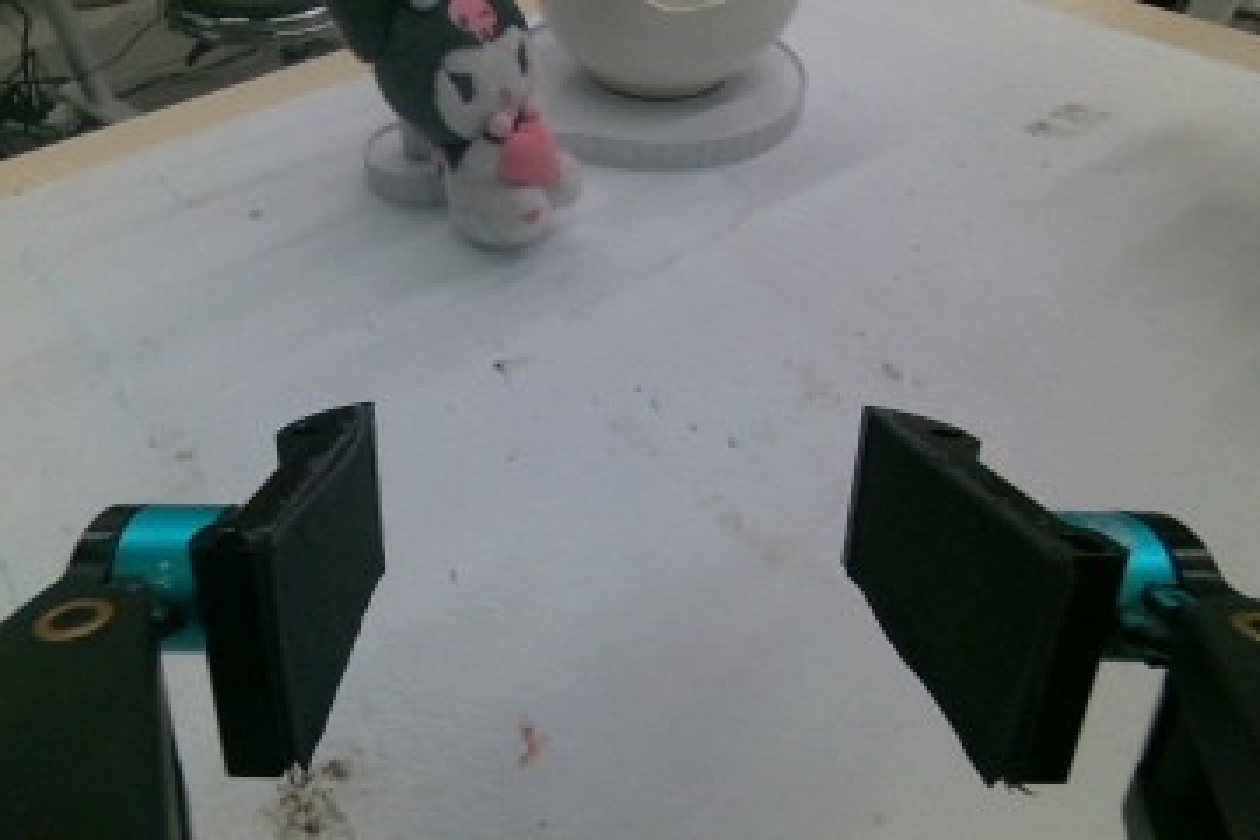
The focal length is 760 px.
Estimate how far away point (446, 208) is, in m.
0.352
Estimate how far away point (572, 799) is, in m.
0.184
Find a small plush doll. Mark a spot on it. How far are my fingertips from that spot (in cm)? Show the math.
Where the fingertips would meet: at (611, 463), depth ≈ 11.2 cm
Small plush doll: at (446, 47), depth ≈ 27.5 cm
Ahead = object depth - fingertip depth = 27.5 - 11.2 = 16.3 cm
Right of the fingertips ≈ -4.5 cm
Down from the fingertips ≈ -14.2 cm
Distance = √(ahead² + right² + down²) = √(16.3² + (-4.5)² + (-14.2)²) = 22.1 cm
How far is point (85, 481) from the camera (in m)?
0.250
